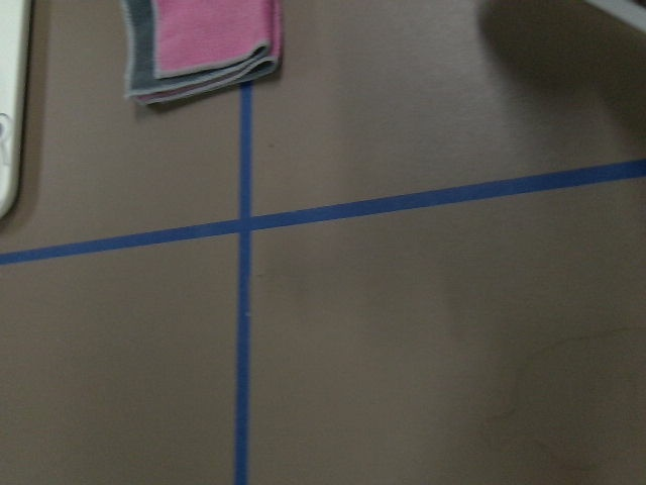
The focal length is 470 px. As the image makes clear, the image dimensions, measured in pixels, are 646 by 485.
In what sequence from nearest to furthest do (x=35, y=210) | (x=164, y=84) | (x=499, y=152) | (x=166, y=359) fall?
1. (x=499, y=152)
2. (x=166, y=359)
3. (x=164, y=84)
4. (x=35, y=210)

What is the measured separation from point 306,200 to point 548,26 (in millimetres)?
191

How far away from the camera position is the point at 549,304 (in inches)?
10.67

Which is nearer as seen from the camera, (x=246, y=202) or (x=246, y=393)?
(x=246, y=393)

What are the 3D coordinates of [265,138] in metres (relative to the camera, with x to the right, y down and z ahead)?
(-0.042, -0.075, 0.344)

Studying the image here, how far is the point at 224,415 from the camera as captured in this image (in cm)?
32.0

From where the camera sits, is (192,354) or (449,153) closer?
(449,153)

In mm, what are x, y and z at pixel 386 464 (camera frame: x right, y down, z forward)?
(38, 136, 284)

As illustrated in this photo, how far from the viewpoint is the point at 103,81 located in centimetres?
40.0

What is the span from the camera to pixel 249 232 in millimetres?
336

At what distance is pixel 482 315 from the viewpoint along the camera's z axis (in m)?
0.281

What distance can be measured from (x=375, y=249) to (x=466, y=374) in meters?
0.095

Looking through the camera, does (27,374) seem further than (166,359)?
Yes

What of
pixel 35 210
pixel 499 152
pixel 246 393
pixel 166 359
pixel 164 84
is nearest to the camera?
pixel 499 152

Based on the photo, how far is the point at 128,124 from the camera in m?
0.385

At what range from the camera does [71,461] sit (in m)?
0.349

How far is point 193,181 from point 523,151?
9.23 inches

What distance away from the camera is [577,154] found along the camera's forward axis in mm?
279

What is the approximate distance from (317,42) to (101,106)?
0.195 metres

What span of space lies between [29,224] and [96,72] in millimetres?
144

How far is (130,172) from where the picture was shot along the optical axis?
0.377 metres

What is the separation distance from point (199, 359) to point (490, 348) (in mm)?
197

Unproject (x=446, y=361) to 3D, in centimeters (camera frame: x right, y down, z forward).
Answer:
(7.5, 7.3, 28.3)
